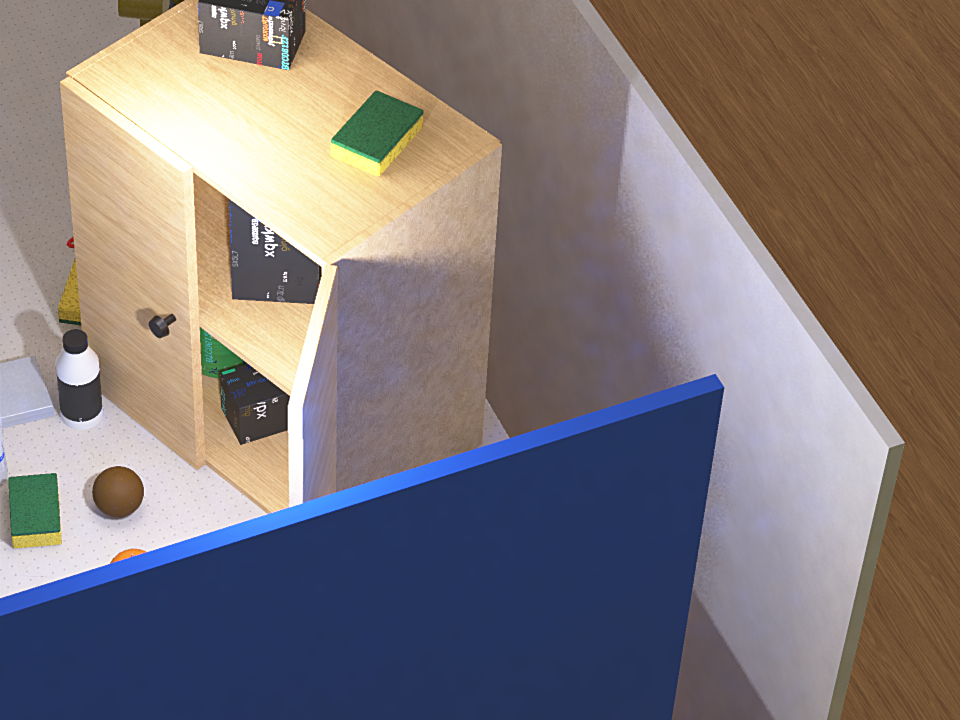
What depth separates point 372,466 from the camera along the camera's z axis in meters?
3.330

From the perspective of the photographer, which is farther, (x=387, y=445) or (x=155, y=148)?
(x=387, y=445)

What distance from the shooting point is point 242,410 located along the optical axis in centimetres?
343.7

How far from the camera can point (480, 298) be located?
10.835 ft

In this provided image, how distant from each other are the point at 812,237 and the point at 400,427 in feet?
5.235

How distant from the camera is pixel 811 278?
4.692 metres

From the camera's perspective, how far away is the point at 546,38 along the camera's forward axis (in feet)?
12.078

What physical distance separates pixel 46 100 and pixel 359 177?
94.3 centimetres

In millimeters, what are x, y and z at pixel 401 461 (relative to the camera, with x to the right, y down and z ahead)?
(-94, 121, 3378)

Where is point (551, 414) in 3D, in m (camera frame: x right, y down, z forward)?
(0.103, 0.078, 4.080)

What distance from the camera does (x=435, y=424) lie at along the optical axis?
3.392 metres

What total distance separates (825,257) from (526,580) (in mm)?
1884

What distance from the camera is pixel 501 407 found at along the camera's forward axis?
428.3cm

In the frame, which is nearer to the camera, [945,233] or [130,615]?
[130,615]

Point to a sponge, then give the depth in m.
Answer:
[34, 510], 3.374 m

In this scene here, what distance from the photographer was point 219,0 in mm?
3171

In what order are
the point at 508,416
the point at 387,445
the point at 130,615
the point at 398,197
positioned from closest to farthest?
the point at 130,615 < the point at 398,197 < the point at 387,445 < the point at 508,416

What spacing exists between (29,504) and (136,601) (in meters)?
0.706
